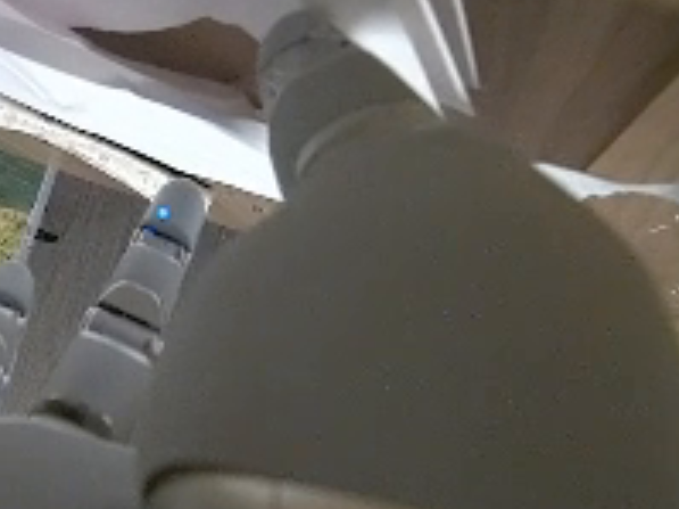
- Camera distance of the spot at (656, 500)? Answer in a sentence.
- Along the camera's viewing axis, the spot at (656, 500) is 2.2 in out.
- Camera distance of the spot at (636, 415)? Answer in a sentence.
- Along the camera's viewing axis, the spot at (636, 415) is 2.3 in out.
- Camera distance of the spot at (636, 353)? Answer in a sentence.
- Along the camera's viewing axis, the spot at (636, 353) is 2.4 in out.
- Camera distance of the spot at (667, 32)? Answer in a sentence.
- Along the camera's viewing axis, the spot at (667, 32) is 6.3 in out.
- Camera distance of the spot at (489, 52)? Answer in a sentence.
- Along the camera's viewing axis, the spot at (489, 52) is 7.5 in out.
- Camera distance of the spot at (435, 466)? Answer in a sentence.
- Along the camera's viewing axis, the spot at (435, 466) is 2.0 in out.
